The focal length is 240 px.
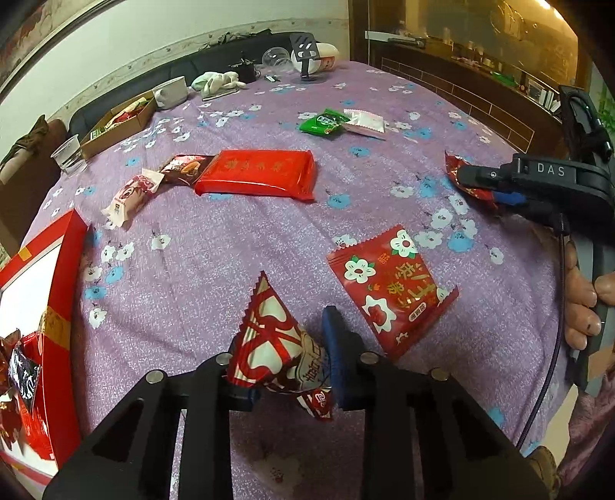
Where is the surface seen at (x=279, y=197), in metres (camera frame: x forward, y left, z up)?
(0.189, 0.014, 0.044)

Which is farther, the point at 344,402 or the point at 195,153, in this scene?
the point at 195,153

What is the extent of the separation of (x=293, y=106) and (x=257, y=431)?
389 mm

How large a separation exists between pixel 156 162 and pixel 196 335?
0.803ft

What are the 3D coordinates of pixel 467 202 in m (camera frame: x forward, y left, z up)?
(0.172, -0.156, 0.045)

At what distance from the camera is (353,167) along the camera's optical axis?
8.25 inches

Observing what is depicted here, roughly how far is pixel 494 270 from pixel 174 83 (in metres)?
0.637

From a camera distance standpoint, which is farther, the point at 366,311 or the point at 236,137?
the point at 236,137

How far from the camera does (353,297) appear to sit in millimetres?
128

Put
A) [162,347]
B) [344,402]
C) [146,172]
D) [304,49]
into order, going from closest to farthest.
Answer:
[344,402], [162,347], [146,172], [304,49]

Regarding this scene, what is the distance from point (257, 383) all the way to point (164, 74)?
64.67 inches

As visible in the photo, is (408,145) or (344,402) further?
(408,145)

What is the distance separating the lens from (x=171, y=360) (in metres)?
0.114

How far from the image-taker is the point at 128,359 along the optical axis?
11.2 centimetres

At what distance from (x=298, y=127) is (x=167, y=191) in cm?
17.3

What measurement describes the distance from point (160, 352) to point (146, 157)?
28.2cm

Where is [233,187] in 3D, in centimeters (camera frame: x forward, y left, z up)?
(19.2, 5.3, 5.5)

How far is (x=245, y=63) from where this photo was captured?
432 mm

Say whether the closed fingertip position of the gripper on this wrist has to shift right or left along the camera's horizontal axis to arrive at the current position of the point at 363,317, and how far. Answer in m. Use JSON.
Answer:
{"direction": "right", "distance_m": 0.037}

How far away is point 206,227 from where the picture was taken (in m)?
0.177

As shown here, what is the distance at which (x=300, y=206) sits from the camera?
7.11 inches

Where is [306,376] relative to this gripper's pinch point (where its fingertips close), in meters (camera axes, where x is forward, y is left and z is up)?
(-0.047, -0.004, -0.013)

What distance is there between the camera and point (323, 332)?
0.113m

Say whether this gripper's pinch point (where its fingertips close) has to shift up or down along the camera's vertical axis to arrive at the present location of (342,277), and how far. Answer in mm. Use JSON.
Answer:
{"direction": "up", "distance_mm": 20}

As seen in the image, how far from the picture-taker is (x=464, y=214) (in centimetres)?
16.4

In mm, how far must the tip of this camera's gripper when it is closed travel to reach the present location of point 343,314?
27

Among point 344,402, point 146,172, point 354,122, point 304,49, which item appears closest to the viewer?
point 344,402
